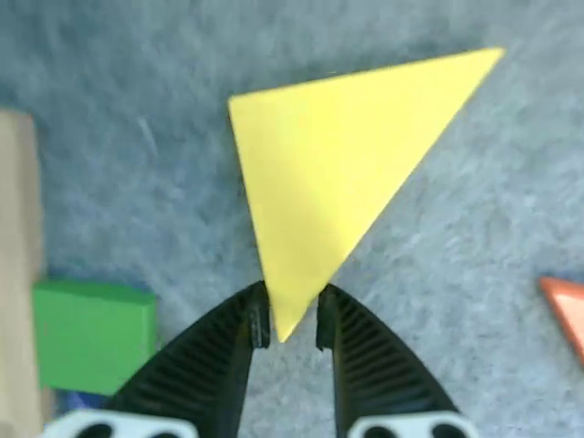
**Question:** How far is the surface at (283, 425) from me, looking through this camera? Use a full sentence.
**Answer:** The depth at the surface at (283, 425) is 14.9 centimeters.

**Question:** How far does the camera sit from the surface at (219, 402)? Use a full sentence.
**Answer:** The surface at (219, 402) sits 8.1 centimeters from the camera.

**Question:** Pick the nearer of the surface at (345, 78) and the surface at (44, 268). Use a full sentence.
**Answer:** The surface at (345, 78) and the surface at (44, 268) differ in depth, and the closer of them is the surface at (345, 78).

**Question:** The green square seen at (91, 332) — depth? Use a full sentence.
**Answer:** Relative to the camera, the green square seen at (91, 332) sits at a depth of 12.7 centimeters.

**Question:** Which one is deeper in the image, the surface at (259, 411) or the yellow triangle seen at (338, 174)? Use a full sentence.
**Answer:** Comparing the surface at (259, 411) and the yellow triangle seen at (338, 174), the more distant object is the surface at (259, 411).

